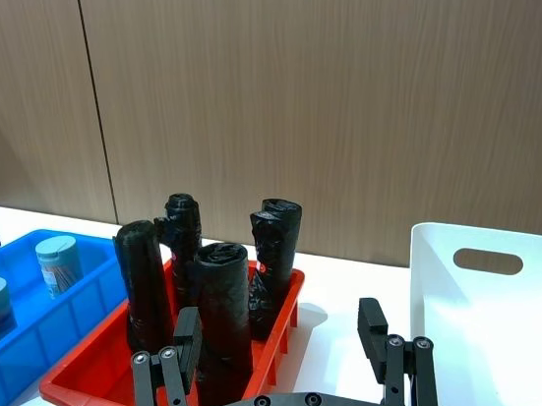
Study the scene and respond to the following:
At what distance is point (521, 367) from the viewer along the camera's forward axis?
0.431 meters

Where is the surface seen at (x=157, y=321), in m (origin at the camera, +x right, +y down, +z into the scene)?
(-0.116, 0.123, 0.401)

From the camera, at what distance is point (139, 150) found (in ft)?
2.255

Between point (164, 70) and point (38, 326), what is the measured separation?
40.9 centimetres

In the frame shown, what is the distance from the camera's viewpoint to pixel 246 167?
636 mm

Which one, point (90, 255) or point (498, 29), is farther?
point (90, 255)

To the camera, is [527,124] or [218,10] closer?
[527,124]

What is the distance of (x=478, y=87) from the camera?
491mm

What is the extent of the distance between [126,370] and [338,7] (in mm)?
513

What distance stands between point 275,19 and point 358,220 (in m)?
0.324

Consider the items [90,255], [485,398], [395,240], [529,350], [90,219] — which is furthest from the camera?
[90,219]

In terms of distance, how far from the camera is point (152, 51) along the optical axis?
609 millimetres

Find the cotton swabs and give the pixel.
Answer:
(57, 262)

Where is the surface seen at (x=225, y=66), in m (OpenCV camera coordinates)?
(-0.069, -0.208, 0.582)

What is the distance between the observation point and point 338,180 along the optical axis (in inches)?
23.50

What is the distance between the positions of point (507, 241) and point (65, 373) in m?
0.498

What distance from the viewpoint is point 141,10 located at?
589 millimetres

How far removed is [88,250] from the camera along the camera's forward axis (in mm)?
560
